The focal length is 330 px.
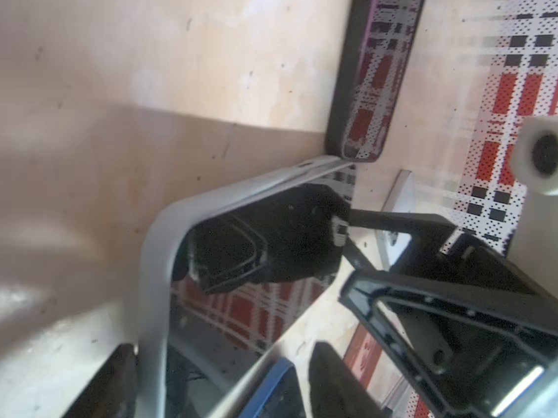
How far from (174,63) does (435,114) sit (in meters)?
0.361

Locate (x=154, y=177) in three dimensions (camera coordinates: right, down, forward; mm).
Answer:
(-42, -10, 106)

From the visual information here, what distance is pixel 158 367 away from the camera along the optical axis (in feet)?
0.298

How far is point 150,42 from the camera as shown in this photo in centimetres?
9.1

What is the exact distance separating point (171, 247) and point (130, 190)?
27 mm

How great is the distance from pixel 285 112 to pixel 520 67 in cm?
66.6

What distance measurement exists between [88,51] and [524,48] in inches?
30.10

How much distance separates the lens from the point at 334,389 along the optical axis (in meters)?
0.083

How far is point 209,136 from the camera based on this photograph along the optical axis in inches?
4.76

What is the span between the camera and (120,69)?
0.086 metres

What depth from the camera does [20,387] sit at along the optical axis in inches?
3.53

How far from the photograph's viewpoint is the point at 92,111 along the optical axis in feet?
0.273

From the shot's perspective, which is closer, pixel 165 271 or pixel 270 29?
pixel 165 271

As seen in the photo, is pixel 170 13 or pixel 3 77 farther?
pixel 170 13

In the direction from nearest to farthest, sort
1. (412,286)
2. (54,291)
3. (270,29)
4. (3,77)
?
(3,77) → (54,291) → (270,29) → (412,286)

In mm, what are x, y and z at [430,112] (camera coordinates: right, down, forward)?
(151, -95, 367)

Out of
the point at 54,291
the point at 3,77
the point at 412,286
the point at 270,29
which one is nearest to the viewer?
the point at 3,77

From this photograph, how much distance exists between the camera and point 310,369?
0.339 ft

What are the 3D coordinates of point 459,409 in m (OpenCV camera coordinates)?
(0.072, 0.076, 0.162)

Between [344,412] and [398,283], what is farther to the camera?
[398,283]

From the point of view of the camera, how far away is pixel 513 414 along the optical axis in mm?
158

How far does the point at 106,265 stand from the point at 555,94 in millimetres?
753

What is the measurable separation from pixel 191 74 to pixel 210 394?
0.096m
